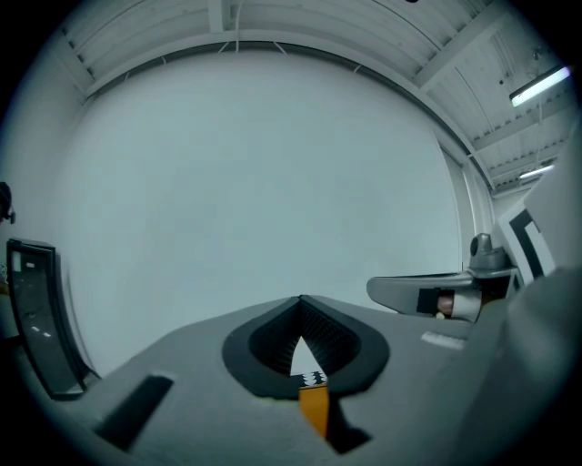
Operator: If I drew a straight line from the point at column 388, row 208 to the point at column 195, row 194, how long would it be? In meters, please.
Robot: 0.817
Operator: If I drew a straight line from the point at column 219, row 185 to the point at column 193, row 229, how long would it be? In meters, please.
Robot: 0.182
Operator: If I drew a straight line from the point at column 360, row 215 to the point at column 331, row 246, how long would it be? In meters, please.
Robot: 0.189
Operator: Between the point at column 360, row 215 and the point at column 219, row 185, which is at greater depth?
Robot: point at column 360, row 215
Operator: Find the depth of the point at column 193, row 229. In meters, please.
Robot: 0.413
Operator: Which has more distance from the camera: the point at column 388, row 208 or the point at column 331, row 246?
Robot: point at column 388, row 208
